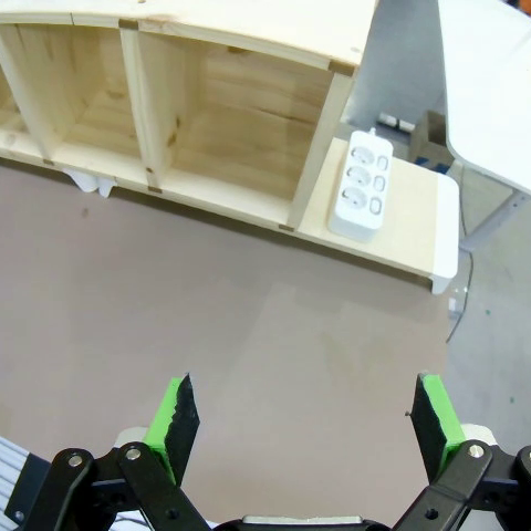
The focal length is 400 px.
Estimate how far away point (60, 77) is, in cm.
44.4
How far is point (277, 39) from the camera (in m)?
0.28
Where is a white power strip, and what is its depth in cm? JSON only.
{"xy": [358, 207], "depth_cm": 53.4}
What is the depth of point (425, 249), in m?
0.58
